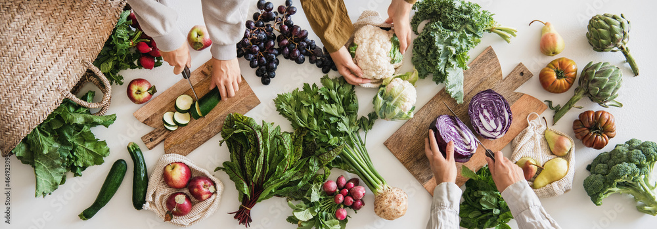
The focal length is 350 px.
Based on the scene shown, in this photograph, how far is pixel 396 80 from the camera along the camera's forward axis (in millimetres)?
2170

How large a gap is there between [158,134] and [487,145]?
6.93 feet

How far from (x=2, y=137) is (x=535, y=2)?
10.9 feet

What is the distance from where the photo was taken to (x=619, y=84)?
2170mm

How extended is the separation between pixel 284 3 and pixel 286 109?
72 centimetres

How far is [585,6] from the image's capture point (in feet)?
7.68

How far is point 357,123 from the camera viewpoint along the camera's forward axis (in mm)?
2215

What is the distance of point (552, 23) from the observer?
234 cm

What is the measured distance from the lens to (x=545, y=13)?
2336mm

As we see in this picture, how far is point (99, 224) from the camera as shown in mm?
2283

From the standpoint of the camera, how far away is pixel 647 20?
2.33m

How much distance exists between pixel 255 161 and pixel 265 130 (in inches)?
7.7

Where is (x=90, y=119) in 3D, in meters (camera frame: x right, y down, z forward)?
(-1.44, 0.03, 2.14)

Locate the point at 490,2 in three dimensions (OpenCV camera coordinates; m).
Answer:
(1.07, -0.74, 2.34)

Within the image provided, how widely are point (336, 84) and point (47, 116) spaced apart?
5.54ft

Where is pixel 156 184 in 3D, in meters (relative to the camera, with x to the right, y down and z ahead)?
(-1.07, 0.44, 2.21)

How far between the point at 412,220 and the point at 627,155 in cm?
134

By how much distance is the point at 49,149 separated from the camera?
81.7 inches
